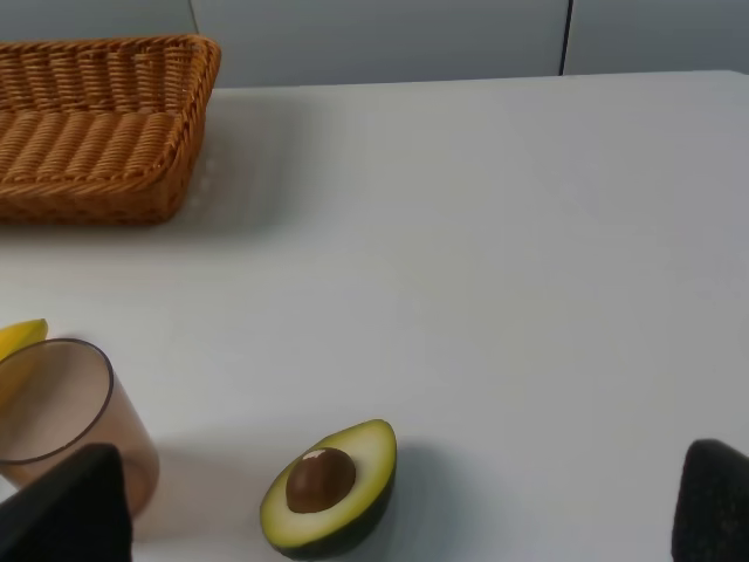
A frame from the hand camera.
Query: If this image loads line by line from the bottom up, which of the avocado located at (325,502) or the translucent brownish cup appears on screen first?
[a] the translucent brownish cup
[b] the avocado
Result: b
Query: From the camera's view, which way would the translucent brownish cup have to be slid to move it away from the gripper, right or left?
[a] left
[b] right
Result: a
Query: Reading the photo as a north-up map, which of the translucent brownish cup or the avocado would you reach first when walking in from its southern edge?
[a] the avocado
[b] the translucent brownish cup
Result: a
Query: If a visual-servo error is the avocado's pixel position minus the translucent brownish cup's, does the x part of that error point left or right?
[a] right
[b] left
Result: a
